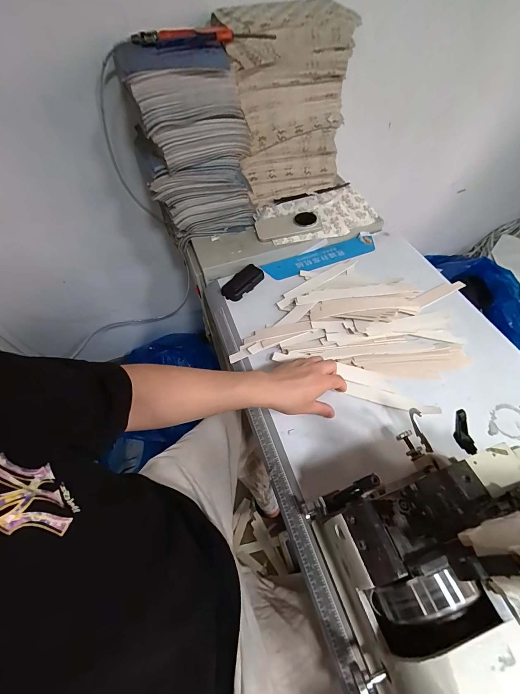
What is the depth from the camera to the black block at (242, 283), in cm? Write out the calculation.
Edges: (226, 299), (259, 268)
Physical span across the line of sight ≈ 10.7 cm
Span in pixels = sqrt((259 - 226)^2 + (299 - 268)^2) = 45 px
Focal length ≈ 310 px
Distance from the camera = focal length * physical span / span in pixels = 310 * 10.7 / 45 = 73.7 cm
